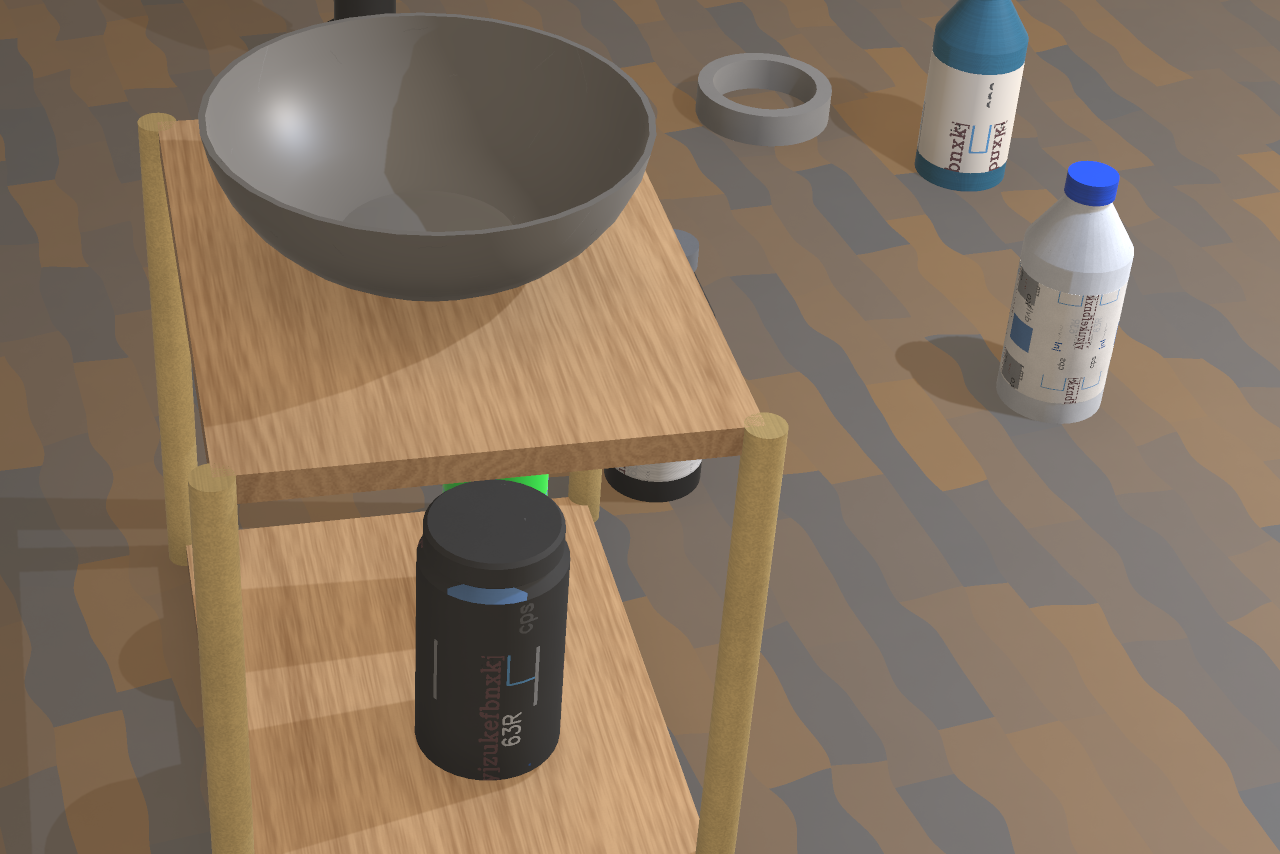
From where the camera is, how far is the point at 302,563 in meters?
1.237

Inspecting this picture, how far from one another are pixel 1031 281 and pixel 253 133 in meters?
0.530

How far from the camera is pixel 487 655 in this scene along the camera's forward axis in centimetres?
106.0

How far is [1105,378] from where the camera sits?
1.412 metres

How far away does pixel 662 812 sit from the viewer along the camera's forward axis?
1107mm

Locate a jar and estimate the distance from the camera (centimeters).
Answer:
[490,629], 105.1 centimeters

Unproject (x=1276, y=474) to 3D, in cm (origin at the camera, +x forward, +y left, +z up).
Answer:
(138.3, -38.0, -2.8)

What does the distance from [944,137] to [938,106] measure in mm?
22

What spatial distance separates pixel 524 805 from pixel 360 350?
264 millimetres

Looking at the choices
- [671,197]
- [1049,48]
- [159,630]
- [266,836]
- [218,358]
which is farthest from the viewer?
[1049,48]

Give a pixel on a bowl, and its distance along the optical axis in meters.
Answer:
(426, 150), 1.070 meters

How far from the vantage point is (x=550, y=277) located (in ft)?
3.324

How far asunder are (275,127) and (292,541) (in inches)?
11.46

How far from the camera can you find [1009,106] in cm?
160.1

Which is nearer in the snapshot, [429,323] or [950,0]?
[429,323]

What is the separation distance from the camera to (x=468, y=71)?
1.074m

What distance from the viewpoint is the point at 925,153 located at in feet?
5.353

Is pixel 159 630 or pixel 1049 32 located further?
pixel 1049 32

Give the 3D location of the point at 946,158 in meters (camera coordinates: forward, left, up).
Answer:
(1.619, -0.214, 0.188)
